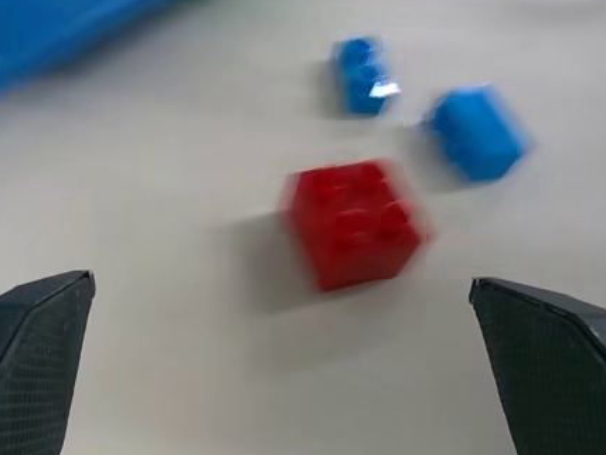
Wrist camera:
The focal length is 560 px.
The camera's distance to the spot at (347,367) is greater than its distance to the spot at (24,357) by 8 cm.
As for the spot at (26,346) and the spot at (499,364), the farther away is the spot at (499,364).
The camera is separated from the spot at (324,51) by 23 cm.
